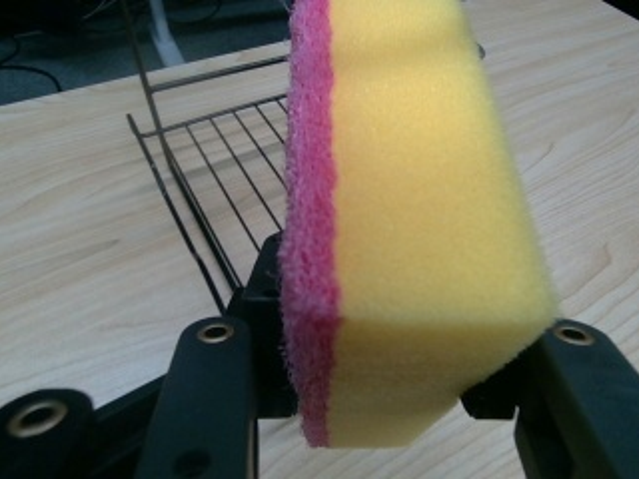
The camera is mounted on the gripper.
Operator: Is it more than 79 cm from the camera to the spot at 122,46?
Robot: yes
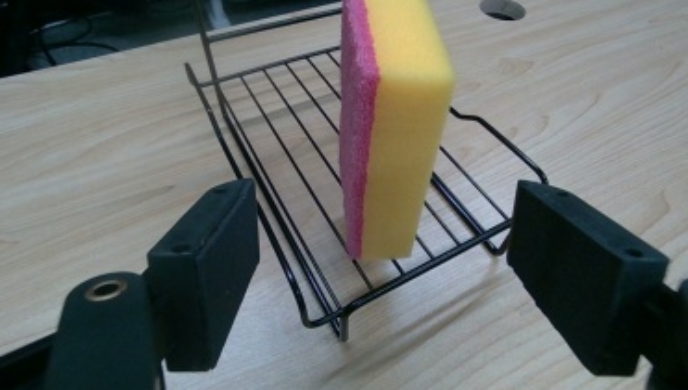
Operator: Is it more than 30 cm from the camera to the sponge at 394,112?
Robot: no
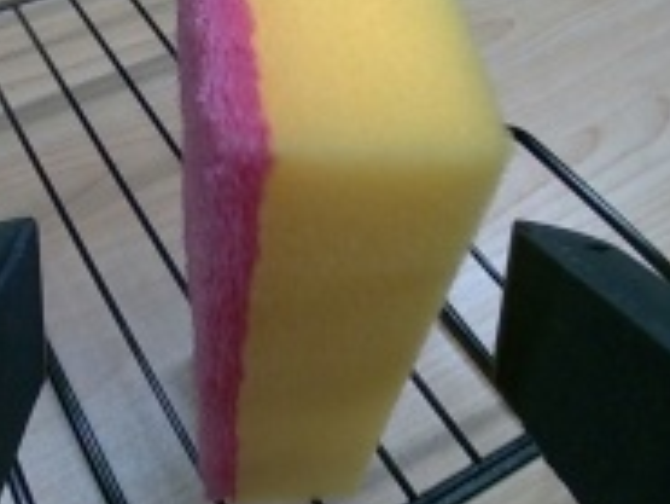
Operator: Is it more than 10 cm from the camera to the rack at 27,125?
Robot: yes
